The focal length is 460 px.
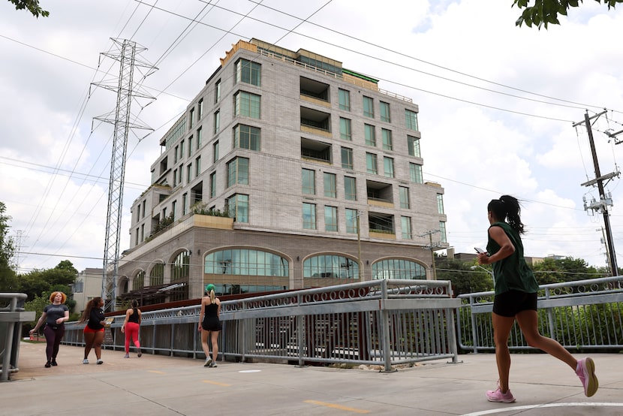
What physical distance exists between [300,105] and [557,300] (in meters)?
42.4

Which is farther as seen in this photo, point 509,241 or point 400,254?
point 400,254

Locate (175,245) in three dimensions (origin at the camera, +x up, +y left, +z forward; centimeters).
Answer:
(-367, 1320, 4447)

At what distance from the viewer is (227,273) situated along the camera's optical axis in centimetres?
4100

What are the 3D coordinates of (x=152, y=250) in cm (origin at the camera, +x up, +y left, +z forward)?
(-476, 1781, 5150)

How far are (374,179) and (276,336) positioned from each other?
43585mm

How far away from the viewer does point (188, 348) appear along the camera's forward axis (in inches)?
516

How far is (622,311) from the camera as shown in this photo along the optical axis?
8211 millimetres

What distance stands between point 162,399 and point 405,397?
270 cm

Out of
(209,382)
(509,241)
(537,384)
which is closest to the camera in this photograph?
(509,241)

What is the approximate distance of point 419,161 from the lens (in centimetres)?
5697

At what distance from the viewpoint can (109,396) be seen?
5633mm

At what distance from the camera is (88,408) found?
4.75 meters

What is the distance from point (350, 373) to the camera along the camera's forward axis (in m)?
7.00

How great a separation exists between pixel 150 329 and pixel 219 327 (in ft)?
25.0

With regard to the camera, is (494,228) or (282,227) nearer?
(494,228)

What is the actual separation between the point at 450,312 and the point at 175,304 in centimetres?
1078

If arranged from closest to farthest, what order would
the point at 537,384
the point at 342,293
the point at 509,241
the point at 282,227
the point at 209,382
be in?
the point at 509,241 < the point at 537,384 < the point at 209,382 < the point at 342,293 < the point at 282,227

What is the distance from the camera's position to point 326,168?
1911 inches

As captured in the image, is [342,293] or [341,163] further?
[341,163]

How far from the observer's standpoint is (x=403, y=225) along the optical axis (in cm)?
5369

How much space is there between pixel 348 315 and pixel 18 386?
524 cm

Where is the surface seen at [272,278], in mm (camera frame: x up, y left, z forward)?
(-6566, 3616, 42938)
